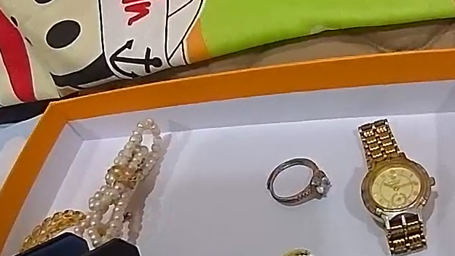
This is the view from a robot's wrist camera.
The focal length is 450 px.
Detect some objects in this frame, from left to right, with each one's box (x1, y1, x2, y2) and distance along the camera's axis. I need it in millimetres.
1. silver ring: [267, 158, 331, 206]; 166 mm
2. gold wristwatch: [359, 119, 435, 256]; 142 mm

